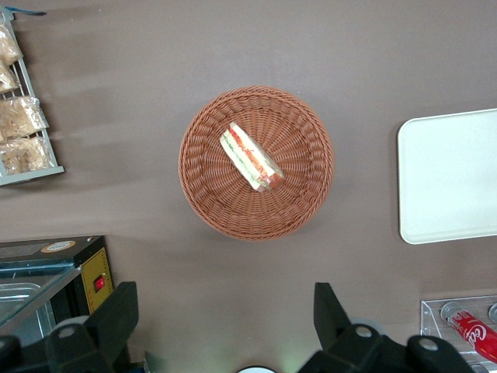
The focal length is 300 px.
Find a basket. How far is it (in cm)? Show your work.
Location: (275, 118)
Edge pixels: (201, 218), (311, 109)
Size in pixels = sqrt((311 - 201)^2 + (218 - 109)^2) = 155 px
True size: about 29.2 cm
Distance = focal length * true size / size in pixels = 300 * 29.2 / 155 = 56.5 cm
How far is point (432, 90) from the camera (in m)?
0.587
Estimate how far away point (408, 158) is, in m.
0.614
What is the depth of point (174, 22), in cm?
56.9
